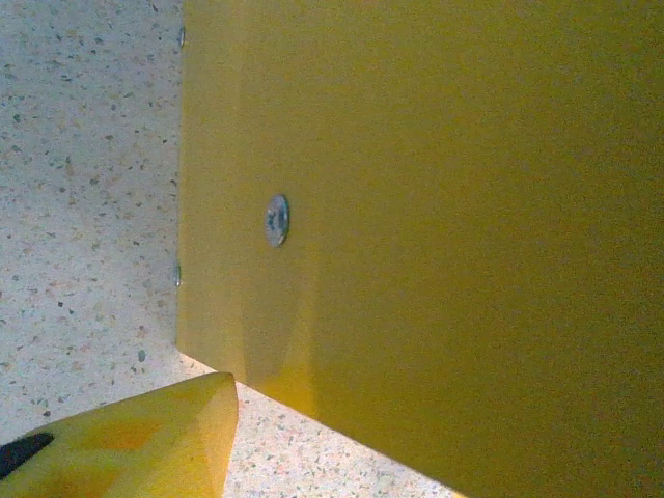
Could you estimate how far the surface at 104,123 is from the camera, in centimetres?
Around 19.4 centimetres.
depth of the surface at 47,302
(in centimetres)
Looks like 17.3 centimetres.
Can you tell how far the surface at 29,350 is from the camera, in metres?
The camera is 0.168 metres from the surface at 29,350.
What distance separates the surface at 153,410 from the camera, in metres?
The camera is 0.072 metres from the surface at 153,410.
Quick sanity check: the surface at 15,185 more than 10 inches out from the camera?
no
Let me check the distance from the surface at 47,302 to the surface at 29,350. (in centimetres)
About 2.0 centimetres.
